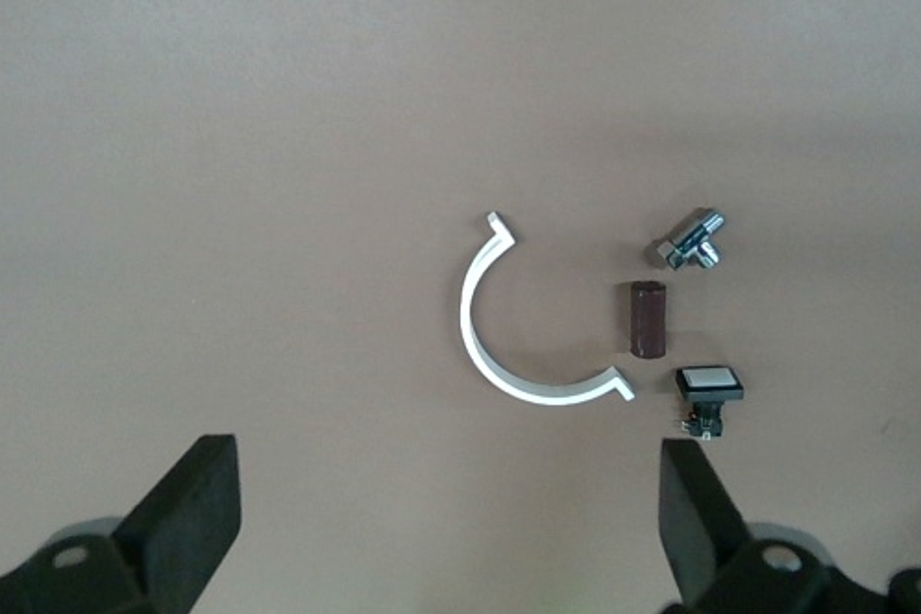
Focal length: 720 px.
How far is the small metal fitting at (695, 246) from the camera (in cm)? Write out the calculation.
Actual size ≈ 5.6 cm
Endpoints: (673, 267), (723, 221)
Size in the image = sqrt((723 - 673)^2 + (267 - 221)^2) = 68 px
Depth = focal length * actual size / size in the image = 720 * 5.6 / 68 = 59.3 cm
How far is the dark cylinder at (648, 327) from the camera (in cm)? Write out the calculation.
Actual size ≈ 6.4 cm
Endpoints: (648, 282), (648, 357)
Size in the image = 357 - 282 = 75 px
Depth = focal length * actual size / size in the image = 720 * 6.4 / 75 = 61.4 cm
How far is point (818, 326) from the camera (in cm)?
62.8
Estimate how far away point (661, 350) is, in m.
0.603
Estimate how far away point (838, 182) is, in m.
0.602
